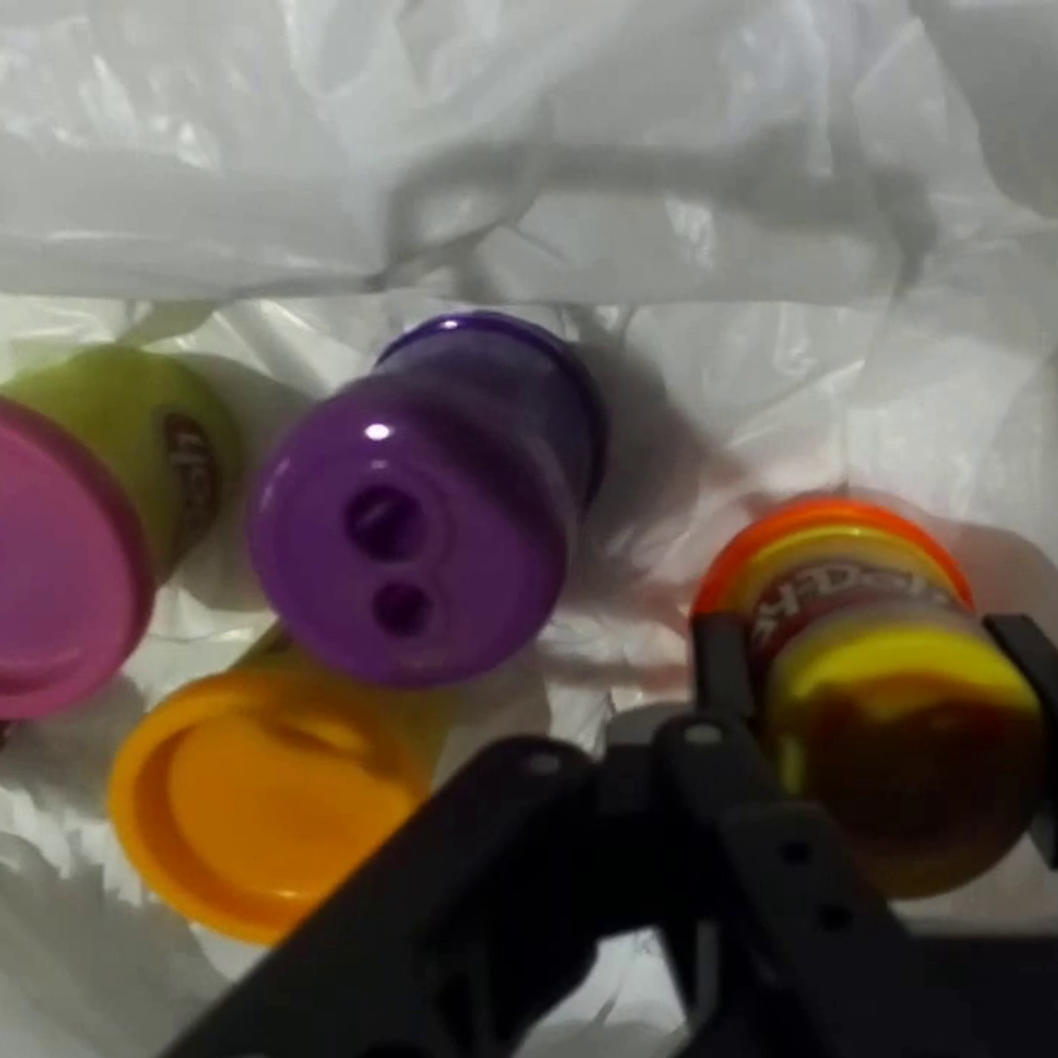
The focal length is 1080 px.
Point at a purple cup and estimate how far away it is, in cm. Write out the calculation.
Location: (426, 482)
Edge pixels: (343, 388), (542, 623)
Span in the image = sqrt((542 - 343)^2 + (623 - 388)^2) = 308 px
Actual span: about 4.2 cm
Depth = focal length * actual span / span in the image = 1080 * 4.2 / 308 = 14.7 cm
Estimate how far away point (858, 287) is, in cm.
16.6
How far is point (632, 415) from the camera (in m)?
0.192
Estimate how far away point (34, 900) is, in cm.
24.0
